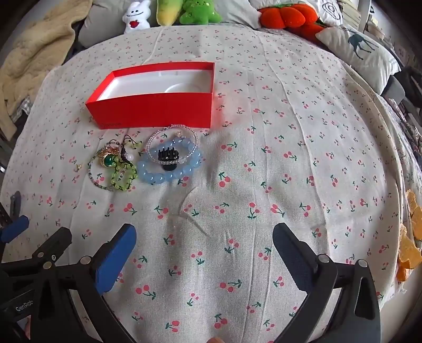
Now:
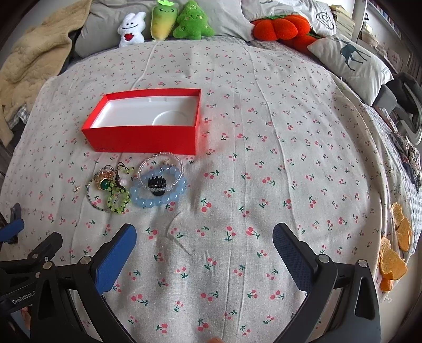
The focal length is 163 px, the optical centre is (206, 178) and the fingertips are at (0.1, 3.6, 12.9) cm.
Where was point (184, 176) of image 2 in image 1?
[199, 148]
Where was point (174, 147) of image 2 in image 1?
[186, 120]
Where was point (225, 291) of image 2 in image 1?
[249, 279]
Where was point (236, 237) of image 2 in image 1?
[260, 214]
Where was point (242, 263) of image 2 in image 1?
[268, 245]
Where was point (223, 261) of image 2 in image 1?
[247, 242]
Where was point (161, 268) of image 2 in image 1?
[173, 252]
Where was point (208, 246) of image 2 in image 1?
[228, 225]
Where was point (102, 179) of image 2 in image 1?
[106, 154]
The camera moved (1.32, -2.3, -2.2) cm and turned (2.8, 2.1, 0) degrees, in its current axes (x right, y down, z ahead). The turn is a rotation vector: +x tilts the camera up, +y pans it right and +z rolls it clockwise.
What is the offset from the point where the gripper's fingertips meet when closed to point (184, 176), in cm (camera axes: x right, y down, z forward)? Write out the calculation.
Same point in image 1: (199, 148)
Lens distortion: small
Without the rotation = (199, 148) rotated by (-2.8, -2.1, 0) degrees = (193, 156)
Shift in y = 156 − 176 = -20 px
Pixels from centre = 156 − 178 = -22 px
Depth = (focal length × move down − pixels from centre × move ahead) ÷ shift = (163 × (-2.3) − (-22) × (-2.2)) ÷ (-20) = (-374.9 − 48.4) ÷ (-20) = -423.3 ÷ (-20) = 21.2 cm
Right of the camera = (x − centre x) × depth ÷ focal length = (184 − 206) × 21.2 ÷ 163 = -2.9 cm
Down from the camera = (y − centre y) × depth ÷ focal length = (176 − 178) × 21.2 ÷ 163 = -0.3 cm
From the fingertips = (right, down, depth) − fingertips = (-2.9, -0.3, 21.2) − (0.1, 3.6, 12.9) = (-3.0, -3.9, 8.3) cm
Between the fingers? no
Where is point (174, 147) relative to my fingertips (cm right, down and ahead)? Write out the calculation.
Same point in image 1: (186, 120)
Lens distortion: too large to triangulate
Depth ≈ 22.1 cm
Right of the camera ≈ -4.5 cm
Down from the camera ≈ -4.3 cm
From the fingertips = (right, down, depth) − fingertips = (-4.5, -4.3, 22.1) − (0.1, 3.6, 12.9) = (-4.6, -7.9, 9.2) cm
Between the fingers? no
